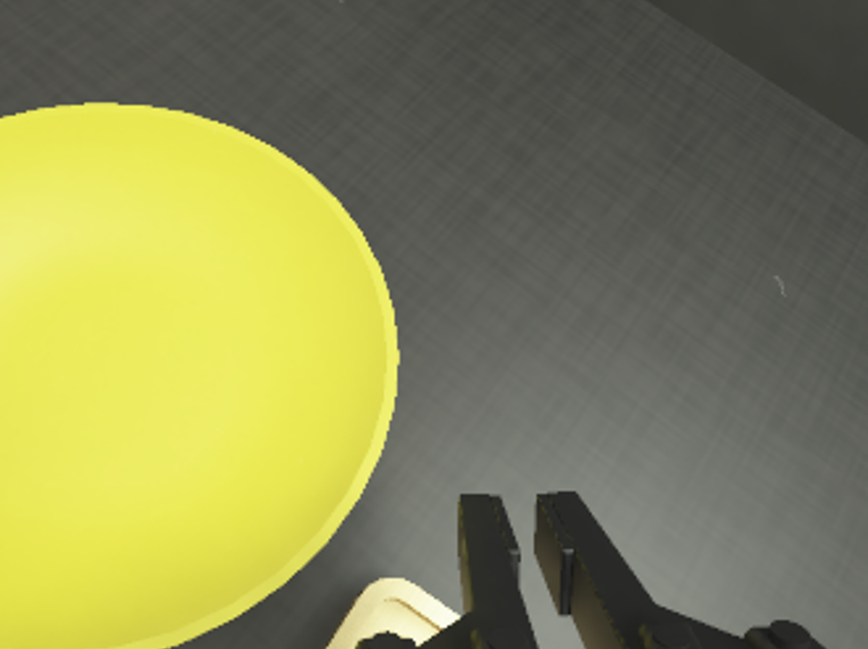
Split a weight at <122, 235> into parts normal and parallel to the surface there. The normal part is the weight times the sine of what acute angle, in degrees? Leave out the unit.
66
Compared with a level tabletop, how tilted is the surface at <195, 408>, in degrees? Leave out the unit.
0
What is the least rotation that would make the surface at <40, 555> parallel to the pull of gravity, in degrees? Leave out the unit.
59
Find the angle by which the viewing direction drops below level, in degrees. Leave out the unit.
62
